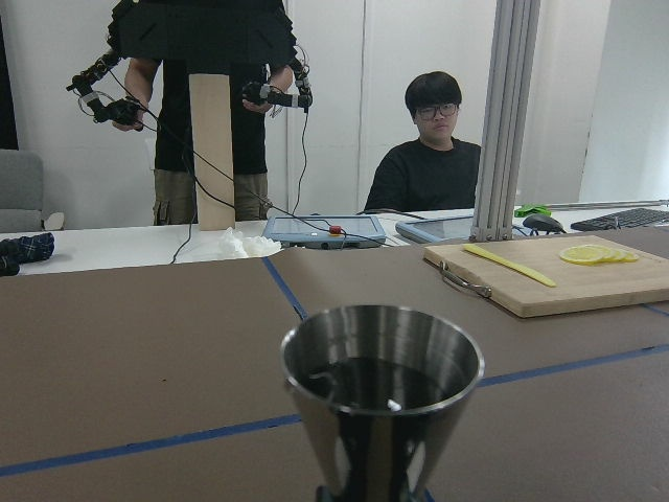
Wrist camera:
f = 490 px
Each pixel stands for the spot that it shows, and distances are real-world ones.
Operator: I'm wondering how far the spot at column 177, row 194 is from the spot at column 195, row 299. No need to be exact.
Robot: About 1081 mm apart.
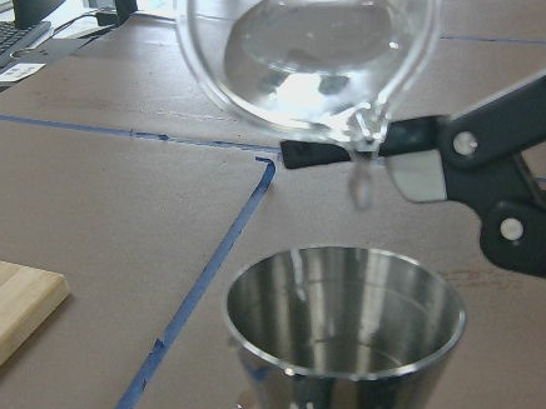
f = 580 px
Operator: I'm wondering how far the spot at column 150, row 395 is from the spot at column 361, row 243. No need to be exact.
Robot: About 196 mm apart.
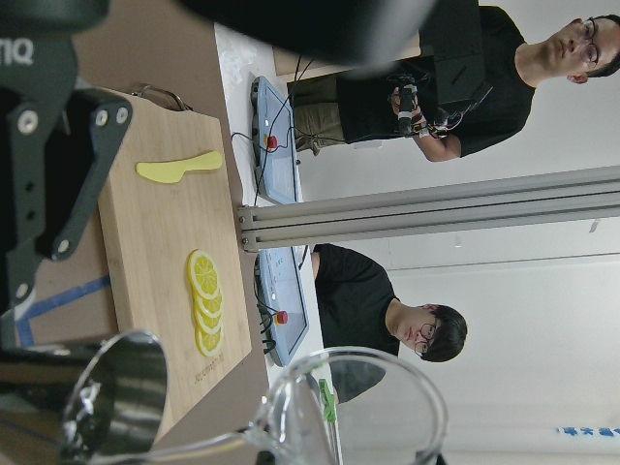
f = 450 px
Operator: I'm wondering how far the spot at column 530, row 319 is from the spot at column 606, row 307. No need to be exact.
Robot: About 376 mm apart.
